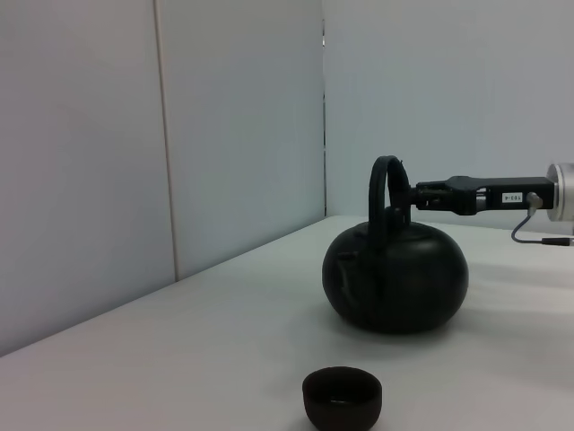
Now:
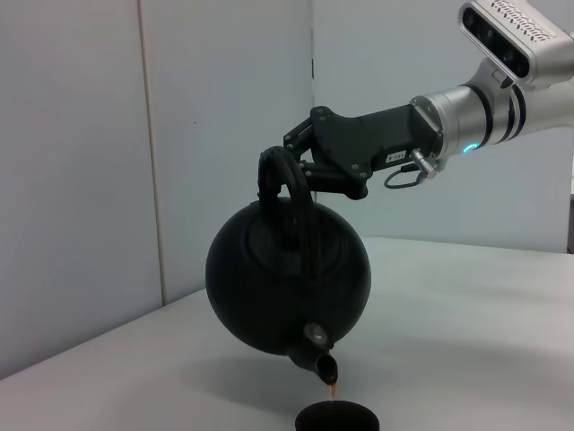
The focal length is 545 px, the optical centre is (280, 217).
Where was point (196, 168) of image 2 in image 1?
[209, 148]
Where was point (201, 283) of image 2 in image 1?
[212, 261]
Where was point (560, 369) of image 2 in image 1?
[559, 343]
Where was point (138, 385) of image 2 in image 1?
[154, 353]
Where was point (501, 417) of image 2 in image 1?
[500, 386]
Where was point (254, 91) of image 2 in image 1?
[265, 72]
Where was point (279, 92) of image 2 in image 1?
[290, 74]
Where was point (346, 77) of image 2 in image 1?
[357, 59]
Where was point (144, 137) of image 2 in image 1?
[158, 117]
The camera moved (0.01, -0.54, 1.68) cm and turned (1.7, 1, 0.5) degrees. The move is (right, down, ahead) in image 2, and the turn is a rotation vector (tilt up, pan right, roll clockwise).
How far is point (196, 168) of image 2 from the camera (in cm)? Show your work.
Match in image 1: (209, 148)
Lens distortion: small
Corrected for the turn = (209, 148) rotated by (-1.7, -1, -0.5) degrees = (199, 165)
Disparity in x = 199 - 196 = 3 px, too small to triangulate
Depth ~ 67.8 cm
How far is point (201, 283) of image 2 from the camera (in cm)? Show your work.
Match in image 1: (212, 261)
Lens distortion: small
Corrected for the turn = (212, 261) rotated by (-1.7, -1, -0.5) degrees = (203, 278)
Disparity in y = 278 - 283 = -5 px, too small to triangulate
Depth ~ 70.2 cm
